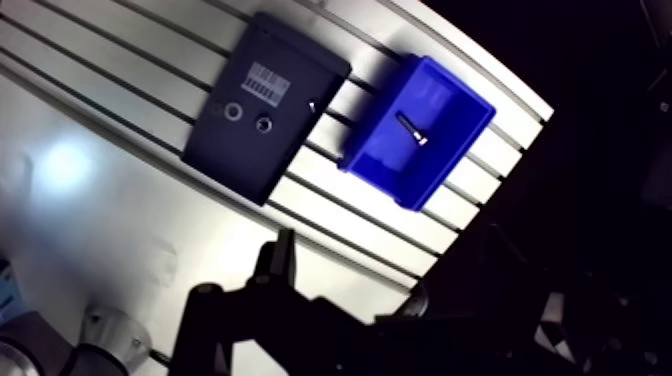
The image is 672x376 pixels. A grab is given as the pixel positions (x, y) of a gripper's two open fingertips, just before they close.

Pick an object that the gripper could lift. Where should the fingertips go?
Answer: [[368, 97], [399, 116]]

